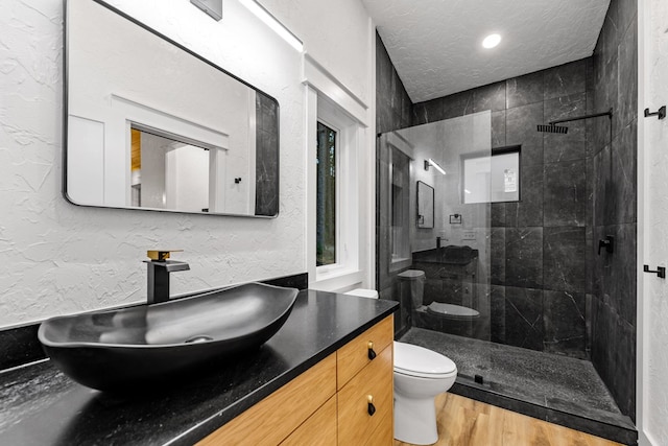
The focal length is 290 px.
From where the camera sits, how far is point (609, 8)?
2.07m

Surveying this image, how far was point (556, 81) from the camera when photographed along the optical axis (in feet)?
8.90

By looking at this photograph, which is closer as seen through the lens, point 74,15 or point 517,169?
point 74,15

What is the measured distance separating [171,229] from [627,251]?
7.92ft

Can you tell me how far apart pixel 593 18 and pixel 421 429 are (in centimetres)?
318

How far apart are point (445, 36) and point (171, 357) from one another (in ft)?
9.57

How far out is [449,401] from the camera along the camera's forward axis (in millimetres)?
1989

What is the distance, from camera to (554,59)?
2.63m

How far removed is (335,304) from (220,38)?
118 cm

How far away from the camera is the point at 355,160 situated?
7.25ft

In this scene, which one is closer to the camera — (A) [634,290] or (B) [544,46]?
(A) [634,290]

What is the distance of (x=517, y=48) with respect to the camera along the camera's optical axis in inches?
99.1

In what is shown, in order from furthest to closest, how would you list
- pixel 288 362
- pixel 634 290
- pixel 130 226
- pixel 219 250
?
pixel 634 290 > pixel 219 250 > pixel 130 226 > pixel 288 362

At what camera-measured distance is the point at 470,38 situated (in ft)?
7.98

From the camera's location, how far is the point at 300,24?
1561 mm

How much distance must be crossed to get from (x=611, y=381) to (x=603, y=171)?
4.99 feet

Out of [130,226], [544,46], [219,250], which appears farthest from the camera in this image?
[544,46]

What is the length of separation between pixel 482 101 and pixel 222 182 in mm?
3005

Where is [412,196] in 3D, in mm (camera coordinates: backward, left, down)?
(-2590, -715, -237)

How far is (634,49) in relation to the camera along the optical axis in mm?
1626

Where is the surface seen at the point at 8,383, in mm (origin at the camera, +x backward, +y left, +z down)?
(-576, 656, 324)

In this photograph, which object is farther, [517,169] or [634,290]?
[517,169]

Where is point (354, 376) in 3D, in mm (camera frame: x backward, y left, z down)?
(-895, -64, 481)
